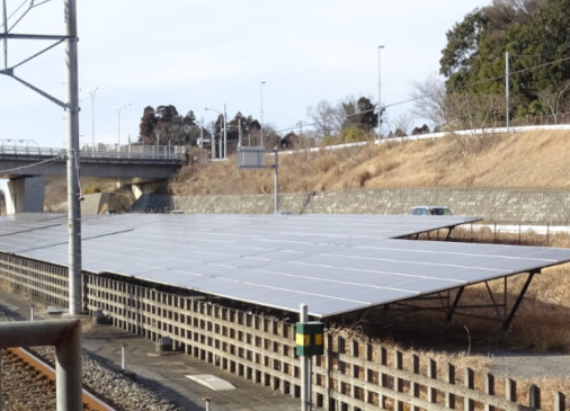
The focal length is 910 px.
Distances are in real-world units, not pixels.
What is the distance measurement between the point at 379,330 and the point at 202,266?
14.1 feet

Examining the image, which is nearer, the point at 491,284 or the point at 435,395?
the point at 435,395

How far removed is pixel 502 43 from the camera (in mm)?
78136

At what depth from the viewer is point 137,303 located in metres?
20.1

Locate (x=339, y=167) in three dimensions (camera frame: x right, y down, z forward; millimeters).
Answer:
(4802, -3352, 79829)

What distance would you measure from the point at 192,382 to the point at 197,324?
2.39 metres

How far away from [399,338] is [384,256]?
181 centimetres

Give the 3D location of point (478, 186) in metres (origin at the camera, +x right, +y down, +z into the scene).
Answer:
(12.11, -1.19, 56.88)

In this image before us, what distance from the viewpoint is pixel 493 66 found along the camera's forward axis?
256 ft

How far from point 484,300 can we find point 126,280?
985 cm

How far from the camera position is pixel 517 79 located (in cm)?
7461

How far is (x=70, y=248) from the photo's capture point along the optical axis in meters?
20.3

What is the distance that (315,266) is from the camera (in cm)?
1867

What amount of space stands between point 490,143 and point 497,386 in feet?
179

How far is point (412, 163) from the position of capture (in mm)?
70444

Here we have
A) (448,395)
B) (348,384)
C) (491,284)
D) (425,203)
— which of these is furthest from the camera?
(425,203)

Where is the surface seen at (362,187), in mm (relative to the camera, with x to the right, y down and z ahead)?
(5792, -1342, 68114)

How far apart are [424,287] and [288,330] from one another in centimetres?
278

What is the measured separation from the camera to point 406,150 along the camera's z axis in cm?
7481

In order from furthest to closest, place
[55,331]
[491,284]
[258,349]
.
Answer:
[491,284], [258,349], [55,331]

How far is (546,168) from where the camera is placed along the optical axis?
5483cm

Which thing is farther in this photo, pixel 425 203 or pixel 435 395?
pixel 425 203

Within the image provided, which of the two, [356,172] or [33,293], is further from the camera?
[356,172]
